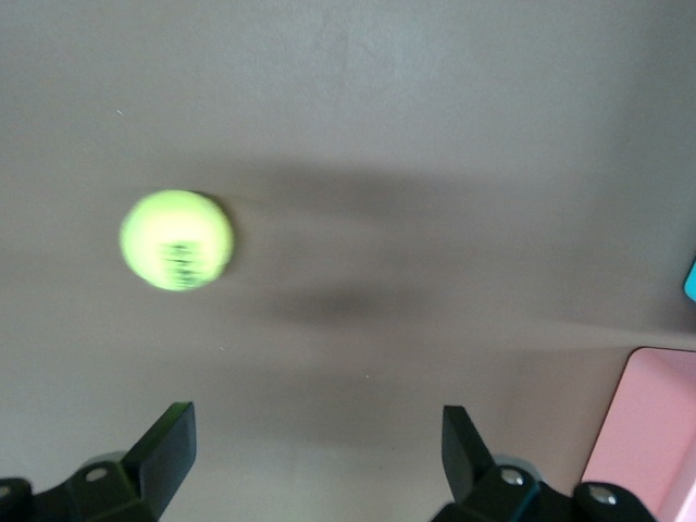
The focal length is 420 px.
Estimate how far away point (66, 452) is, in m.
0.391
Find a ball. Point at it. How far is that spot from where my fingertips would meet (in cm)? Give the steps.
Where the fingertips would meet: pixel (323, 415), depth ~ 16.4 cm
Ball: pixel (176, 240), depth ~ 28.1 cm
Ahead = object depth - fingertip depth = 28.1 - 16.4 = 11.7 cm
Right of the fingertips ~ -10.5 cm
Down from the fingertips ~ -7.4 cm
Total distance = sqrt(ahead**2 + right**2 + down**2) = sqrt(11.7**2 + (-10.5)**2 + (-7.4)**2) = 17.4 cm
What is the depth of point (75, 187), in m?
0.307
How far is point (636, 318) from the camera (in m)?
0.343
